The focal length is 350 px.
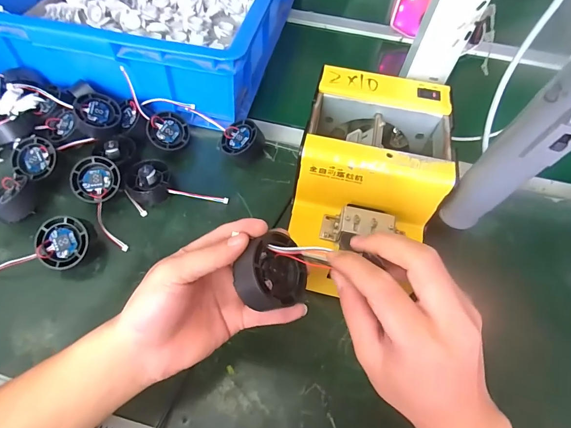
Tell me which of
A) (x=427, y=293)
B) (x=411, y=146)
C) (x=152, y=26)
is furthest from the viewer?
(x=152, y=26)

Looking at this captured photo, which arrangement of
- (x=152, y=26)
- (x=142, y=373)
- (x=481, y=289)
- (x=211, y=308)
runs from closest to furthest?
(x=142, y=373), (x=211, y=308), (x=481, y=289), (x=152, y=26)

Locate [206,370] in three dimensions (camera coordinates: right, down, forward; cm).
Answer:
(-7.3, 14.2, 31.9)

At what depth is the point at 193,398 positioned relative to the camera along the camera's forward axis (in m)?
0.305

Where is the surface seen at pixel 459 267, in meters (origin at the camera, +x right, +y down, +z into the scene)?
(0.208, 0.064, 0.432)

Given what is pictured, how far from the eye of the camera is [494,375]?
38.5 centimetres

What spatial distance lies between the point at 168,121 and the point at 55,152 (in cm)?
13.8

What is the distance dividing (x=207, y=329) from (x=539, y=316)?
355 millimetres

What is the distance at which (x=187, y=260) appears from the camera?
0.235 meters

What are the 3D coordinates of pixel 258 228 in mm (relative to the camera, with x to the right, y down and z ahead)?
(-19, 10, 241)

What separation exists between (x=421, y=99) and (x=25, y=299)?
0.435 meters

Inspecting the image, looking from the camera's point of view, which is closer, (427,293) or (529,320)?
(427,293)

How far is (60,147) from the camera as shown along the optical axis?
0.415 m

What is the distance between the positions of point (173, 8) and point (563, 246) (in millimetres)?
718

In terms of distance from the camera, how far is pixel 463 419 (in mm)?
211

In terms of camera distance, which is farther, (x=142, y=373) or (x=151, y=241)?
(x=151, y=241)

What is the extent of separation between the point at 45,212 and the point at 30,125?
0.124m

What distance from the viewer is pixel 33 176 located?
40.2cm

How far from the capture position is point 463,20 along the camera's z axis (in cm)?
31.9

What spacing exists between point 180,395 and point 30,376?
117 millimetres

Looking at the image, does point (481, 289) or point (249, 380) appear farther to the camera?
point (481, 289)

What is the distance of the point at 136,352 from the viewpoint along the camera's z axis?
23.8cm

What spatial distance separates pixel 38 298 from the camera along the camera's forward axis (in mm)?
349
